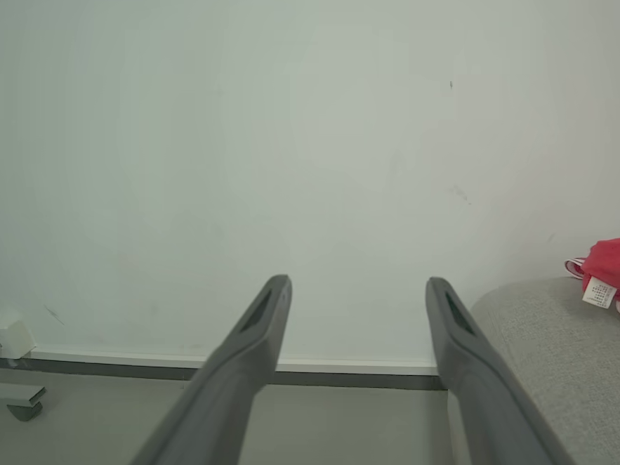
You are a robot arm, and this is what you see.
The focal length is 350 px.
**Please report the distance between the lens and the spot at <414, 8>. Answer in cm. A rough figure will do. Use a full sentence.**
The camera sees the spot at <414, 8> at a depth of 49 centimeters.

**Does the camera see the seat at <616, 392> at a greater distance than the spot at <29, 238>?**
No.

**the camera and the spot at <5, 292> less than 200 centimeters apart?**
Yes.

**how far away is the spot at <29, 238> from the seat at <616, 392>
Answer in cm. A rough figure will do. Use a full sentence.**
Measured point to point, the seat at <616, 392> and the spot at <29, 238> are 102 centimeters apart.

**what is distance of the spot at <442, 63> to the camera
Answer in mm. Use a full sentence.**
The spot at <442, 63> lies at roughly 500 millimeters from the camera.

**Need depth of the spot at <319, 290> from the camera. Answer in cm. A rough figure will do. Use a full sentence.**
The spot at <319, 290> appears at a camera distance of 68 centimeters.

